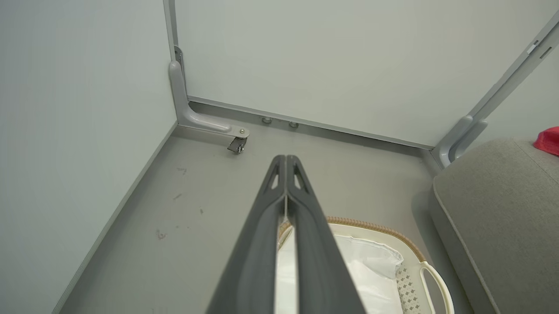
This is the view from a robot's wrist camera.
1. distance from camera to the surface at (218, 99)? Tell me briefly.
The surface at (218, 99) appears at a camera distance of 716 millimeters.
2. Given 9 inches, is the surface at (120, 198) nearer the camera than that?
no
